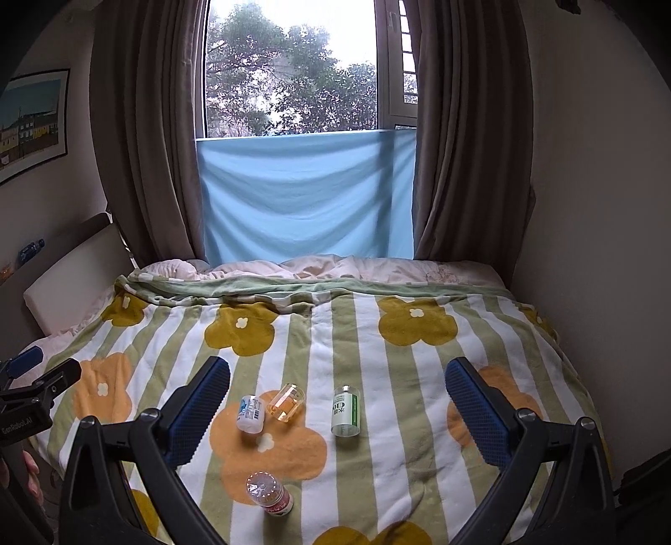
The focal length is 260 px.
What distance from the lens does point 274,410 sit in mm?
522

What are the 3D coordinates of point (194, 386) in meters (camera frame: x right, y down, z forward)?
(-0.057, 0.040, 0.086)

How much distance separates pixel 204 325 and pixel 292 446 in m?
0.503

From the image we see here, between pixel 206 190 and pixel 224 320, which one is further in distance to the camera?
pixel 206 190

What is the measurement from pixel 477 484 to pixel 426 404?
247 millimetres

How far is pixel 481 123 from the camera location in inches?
29.56

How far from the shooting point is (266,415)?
0.541 meters

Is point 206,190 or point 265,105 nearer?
point 265,105

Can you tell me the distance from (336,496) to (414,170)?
114.6cm

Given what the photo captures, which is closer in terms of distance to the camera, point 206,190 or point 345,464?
point 345,464

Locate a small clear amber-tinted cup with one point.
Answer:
[286, 403]

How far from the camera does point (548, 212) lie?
76.6cm

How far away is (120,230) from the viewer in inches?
37.07

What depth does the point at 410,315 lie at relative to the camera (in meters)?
0.757

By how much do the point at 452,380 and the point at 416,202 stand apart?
42.96 inches

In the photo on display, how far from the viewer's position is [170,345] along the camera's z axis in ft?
2.224

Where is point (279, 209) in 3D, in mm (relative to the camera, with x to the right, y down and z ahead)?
(-268, -352, 1157)

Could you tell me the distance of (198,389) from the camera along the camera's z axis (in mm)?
84
